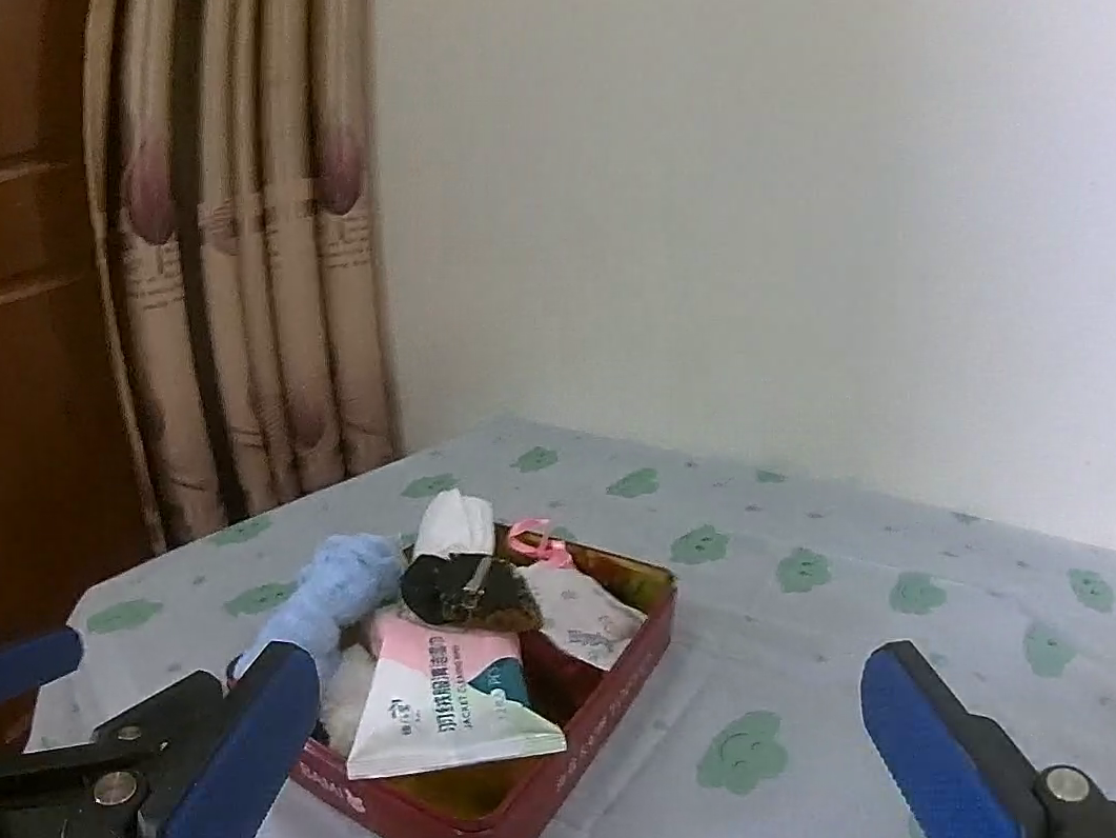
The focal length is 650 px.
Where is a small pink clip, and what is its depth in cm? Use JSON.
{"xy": [535, 539], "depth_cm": 42.6}
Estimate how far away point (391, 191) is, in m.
0.871
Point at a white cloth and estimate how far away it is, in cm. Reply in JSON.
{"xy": [453, 525], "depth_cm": 40.2}
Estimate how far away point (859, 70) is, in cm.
48.8
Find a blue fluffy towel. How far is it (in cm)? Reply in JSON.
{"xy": [337, 597], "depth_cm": 30.9}
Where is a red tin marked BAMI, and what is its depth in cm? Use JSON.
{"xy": [593, 722], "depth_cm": 30.7}
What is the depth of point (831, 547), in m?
0.536
